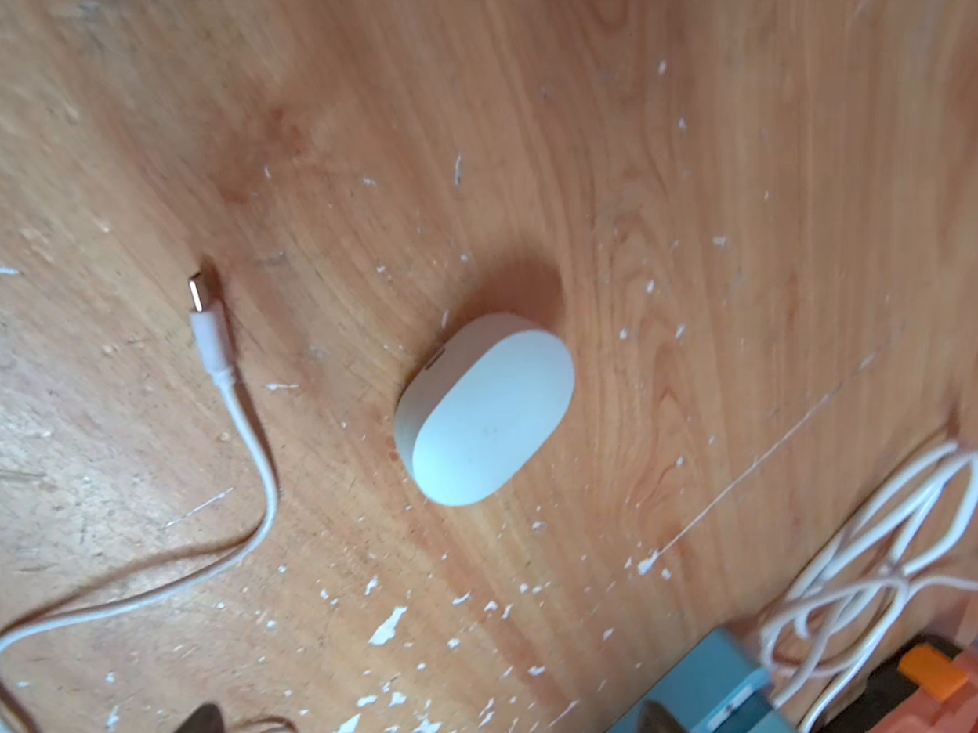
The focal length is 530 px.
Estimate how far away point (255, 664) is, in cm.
19.5
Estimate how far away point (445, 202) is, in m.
0.15
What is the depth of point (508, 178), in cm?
15.3
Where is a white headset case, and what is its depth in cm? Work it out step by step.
Position in the image: (482, 413)
Opposite edges: (413, 479), (553, 334)
Apparent span = √((553 − 413)² + (479 − 334)²) = 202 px
True span ≈ 5.7 cm
Distance from the camera = focal length × true span / apparent span = 530 × 5.7 / 202 = 15.0 cm
